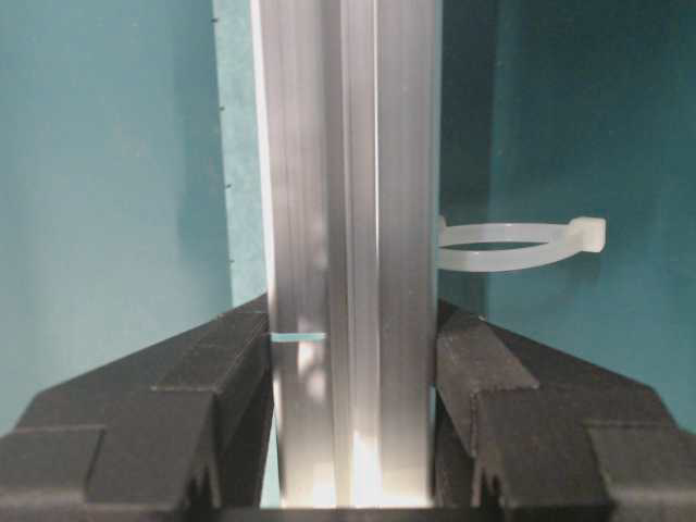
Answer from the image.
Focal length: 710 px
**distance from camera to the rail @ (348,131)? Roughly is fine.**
Roughly 114 mm.

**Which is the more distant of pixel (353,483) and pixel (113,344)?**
Pixel (113,344) sits farther back.

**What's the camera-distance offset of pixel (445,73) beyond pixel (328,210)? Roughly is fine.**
56 mm more distance.

